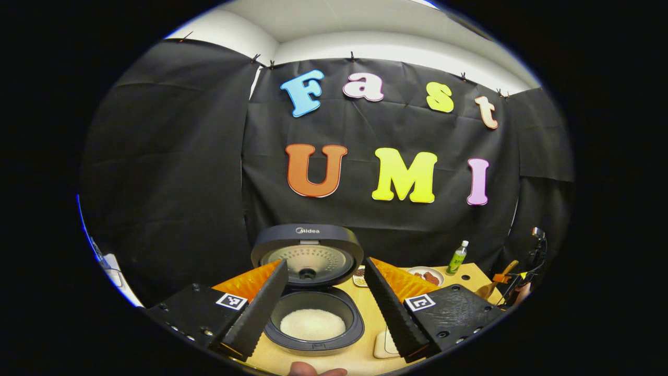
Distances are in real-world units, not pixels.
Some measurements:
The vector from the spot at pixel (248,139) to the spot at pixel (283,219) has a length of 20.6 inches.
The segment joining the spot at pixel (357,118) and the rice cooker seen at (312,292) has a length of 31.4 inches.
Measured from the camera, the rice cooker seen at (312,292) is 12.9 inches away.
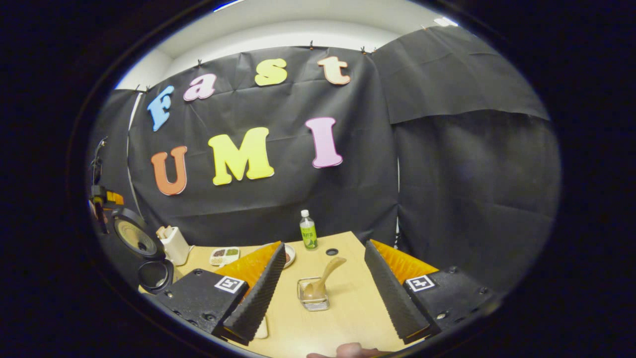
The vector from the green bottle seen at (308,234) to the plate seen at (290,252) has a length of 5.1 inches.
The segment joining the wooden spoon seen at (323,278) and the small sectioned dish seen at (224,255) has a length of 21.4 inches.
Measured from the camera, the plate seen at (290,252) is 24.4 inches away.
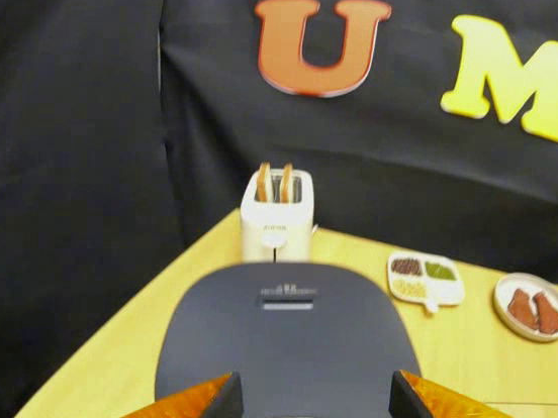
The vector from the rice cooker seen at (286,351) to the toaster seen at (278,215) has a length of 11.9 inches.
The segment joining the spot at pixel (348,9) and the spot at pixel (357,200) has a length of 19.9 inches.
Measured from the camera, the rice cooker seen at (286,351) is 8.3 inches away.
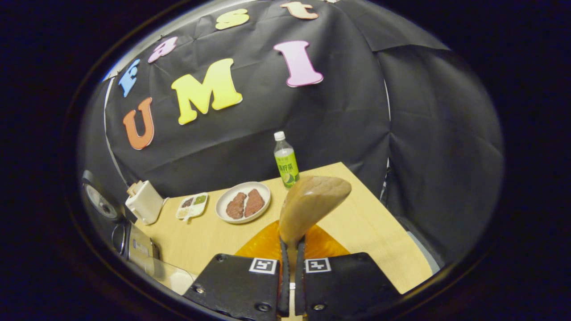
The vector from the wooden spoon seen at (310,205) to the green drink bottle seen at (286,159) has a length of 13.5 inches.
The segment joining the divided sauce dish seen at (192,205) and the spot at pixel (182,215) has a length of 2.8 inches.
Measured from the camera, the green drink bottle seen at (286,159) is 16.4 inches away.
